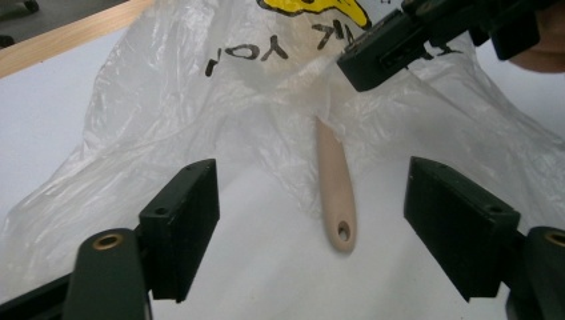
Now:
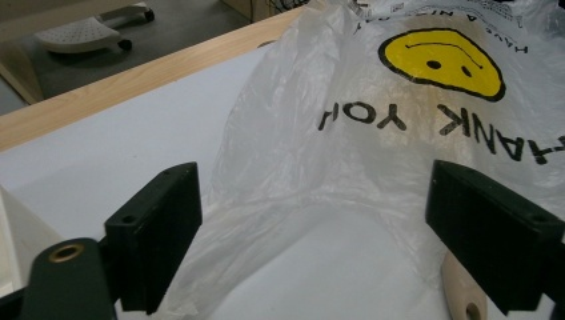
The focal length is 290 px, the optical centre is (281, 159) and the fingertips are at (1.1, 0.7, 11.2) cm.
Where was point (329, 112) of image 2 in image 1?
[215, 60]
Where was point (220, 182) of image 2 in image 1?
[95, 136]
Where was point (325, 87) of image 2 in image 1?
[205, 30]
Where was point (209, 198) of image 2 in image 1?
[83, 153]
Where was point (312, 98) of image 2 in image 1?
[192, 42]
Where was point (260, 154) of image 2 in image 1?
[144, 108]
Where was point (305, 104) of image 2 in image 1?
[186, 49]
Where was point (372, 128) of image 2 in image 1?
[256, 62]
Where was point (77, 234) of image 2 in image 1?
out of view
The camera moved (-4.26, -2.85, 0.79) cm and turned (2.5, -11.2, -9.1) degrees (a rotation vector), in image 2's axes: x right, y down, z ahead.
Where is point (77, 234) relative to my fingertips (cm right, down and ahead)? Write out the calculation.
Match in image 1: out of view, so can't triangulate
Estimated depth: about 21.6 cm
Right of the camera: about -15.4 cm
Down from the camera: about 5.6 cm
Offset = (right, down, depth) - fingertips = (-15.4, 5.6, 21.6) - (1.1, 0.7, 11.2) = (-16.5, 4.9, 10.4) cm
Between the fingers? no
